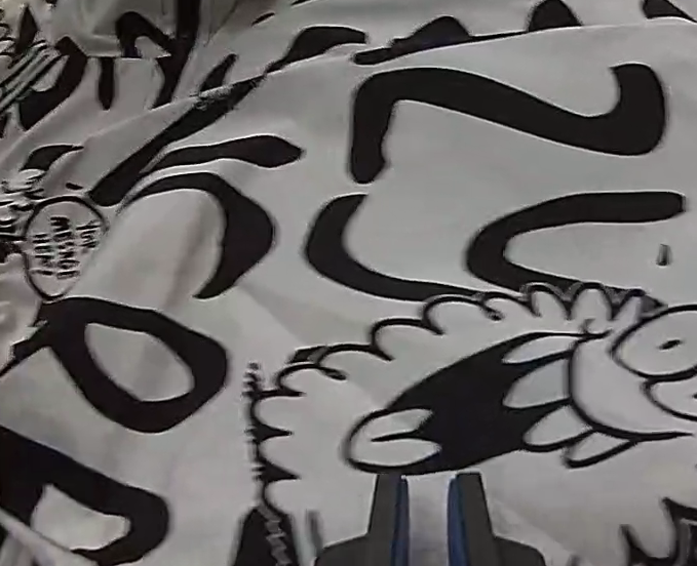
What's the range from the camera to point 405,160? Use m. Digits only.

0.207

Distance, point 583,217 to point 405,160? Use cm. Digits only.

6.4

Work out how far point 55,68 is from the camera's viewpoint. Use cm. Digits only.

30.9

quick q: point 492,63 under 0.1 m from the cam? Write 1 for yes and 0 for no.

0

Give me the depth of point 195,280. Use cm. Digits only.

19.8

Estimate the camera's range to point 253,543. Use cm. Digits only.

13.8

